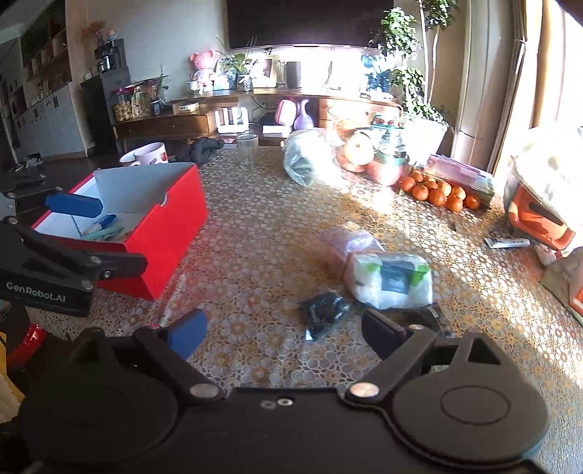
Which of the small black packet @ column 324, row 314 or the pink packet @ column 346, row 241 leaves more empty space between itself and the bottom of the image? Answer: the pink packet
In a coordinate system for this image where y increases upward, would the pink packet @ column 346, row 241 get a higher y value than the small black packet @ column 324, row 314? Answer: yes
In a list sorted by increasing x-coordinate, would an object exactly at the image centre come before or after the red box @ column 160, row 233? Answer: after
